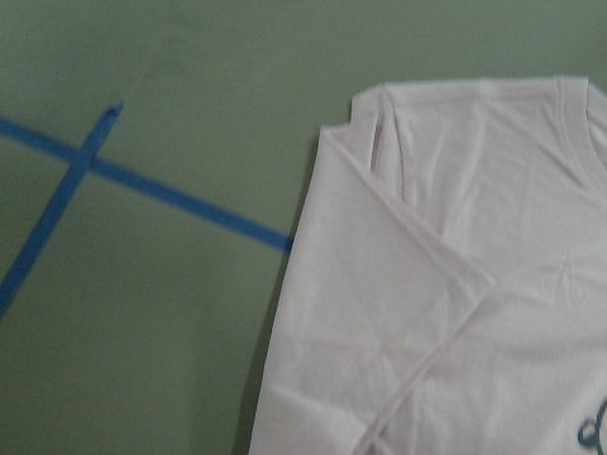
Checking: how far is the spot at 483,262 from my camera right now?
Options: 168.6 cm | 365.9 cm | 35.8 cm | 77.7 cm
35.8 cm
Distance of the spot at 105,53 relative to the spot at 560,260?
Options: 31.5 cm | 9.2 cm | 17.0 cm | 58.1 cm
31.5 cm
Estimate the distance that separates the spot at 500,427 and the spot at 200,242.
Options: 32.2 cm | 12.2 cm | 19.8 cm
19.8 cm
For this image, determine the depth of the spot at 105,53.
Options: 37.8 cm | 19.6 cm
37.8 cm
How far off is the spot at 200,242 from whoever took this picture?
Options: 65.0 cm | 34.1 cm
34.1 cm
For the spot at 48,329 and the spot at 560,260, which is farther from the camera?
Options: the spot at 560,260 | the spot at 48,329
the spot at 560,260
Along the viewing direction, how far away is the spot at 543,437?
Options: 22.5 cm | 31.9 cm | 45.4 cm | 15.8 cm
31.9 cm
